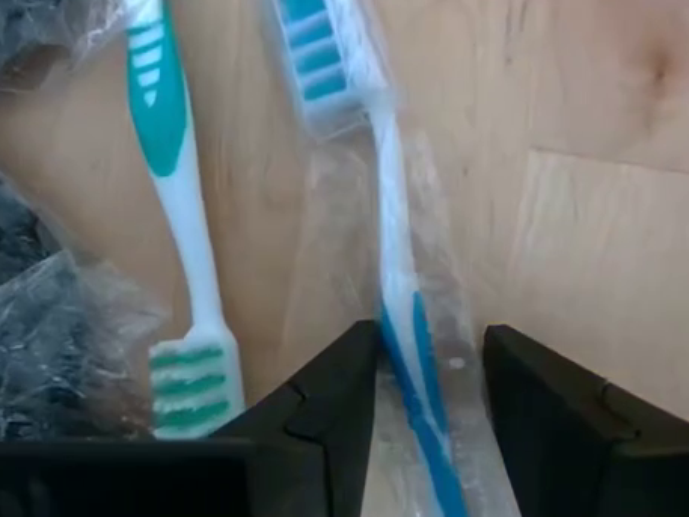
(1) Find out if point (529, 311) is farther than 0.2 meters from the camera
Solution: No
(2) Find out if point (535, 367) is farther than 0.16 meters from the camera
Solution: No
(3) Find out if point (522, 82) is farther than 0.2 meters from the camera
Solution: No
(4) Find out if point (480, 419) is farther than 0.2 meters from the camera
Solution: No
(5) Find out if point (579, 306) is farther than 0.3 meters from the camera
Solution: No
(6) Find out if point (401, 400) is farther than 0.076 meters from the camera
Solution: Yes
